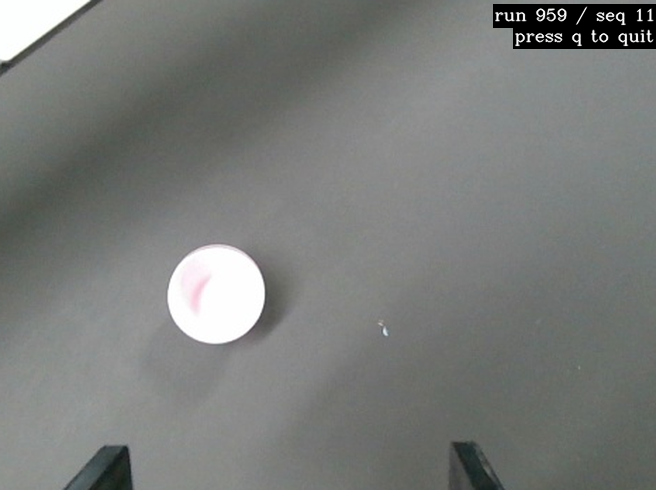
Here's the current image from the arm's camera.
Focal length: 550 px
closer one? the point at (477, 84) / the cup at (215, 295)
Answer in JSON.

{"value": "cup at (215, 295)"}

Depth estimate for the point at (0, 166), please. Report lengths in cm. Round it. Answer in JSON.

{"value_cm": 50}

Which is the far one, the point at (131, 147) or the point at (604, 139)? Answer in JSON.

{"value": "point at (604, 139)"}

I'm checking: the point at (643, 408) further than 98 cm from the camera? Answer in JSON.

{"value": false}

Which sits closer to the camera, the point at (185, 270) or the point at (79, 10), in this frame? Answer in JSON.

{"value": "point at (185, 270)"}

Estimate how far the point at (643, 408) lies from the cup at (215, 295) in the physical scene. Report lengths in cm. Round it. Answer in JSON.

{"value_cm": 45}

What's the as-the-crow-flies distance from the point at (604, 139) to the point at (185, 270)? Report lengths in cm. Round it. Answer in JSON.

{"value_cm": 48}

